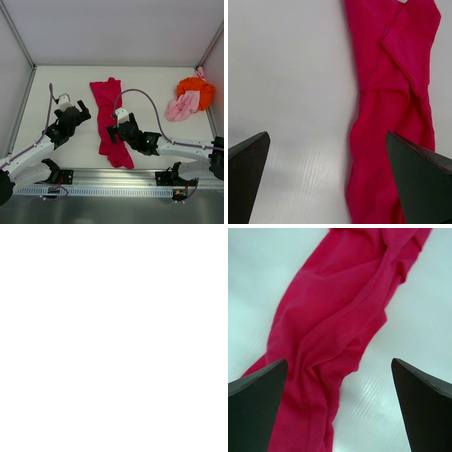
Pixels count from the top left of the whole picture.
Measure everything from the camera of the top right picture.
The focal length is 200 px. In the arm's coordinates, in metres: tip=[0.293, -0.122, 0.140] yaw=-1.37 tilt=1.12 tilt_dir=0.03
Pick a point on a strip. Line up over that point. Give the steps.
Strip: at (389, 115)
Spot straight below the gripper: (295, 144)
Gap right in the image ≈ 0.137 m
Gap up in the image ≈ 0.046 m
Image right, in the arm's axes = (cos(yaw), sin(yaw)) = (cos(-1.37), sin(-1.37)) = (0.199, -0.980)
Image up, in the arm's axes = (-sin(yaw), cos(yaw)) = (0.980, 0.199)
Move = gap right × image right + gap up × image up = 0.137 × (0.199, -0.980) + 0.046 × (0.980, 0.199) = (0.072, -0.125) m
Target = tip + move = (0.293, -0.122) + (0.072, -0.125) = (0.365, -0.247) m
Length of the move = √(0.072² + (-0.125)²) = 0.144 m
Lined up before the move (within 0.02 m)? 0.144 ≥ 0.02, so no
